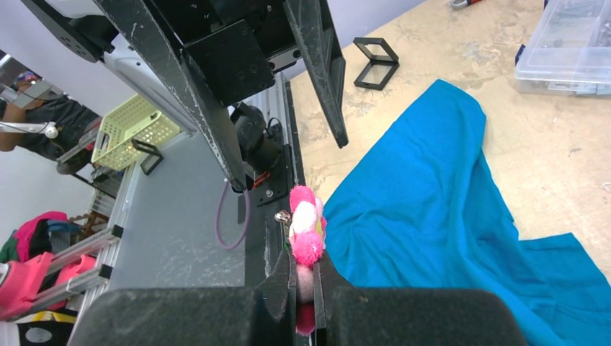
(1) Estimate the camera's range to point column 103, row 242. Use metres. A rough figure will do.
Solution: 0.80 m
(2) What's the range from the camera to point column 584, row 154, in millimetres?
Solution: 376 mm
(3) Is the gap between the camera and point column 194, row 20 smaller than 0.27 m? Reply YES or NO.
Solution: YES
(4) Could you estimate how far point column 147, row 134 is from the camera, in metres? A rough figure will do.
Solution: 0.93 m
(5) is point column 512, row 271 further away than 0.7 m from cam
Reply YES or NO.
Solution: NO
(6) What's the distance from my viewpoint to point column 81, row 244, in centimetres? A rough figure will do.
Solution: 83 cm
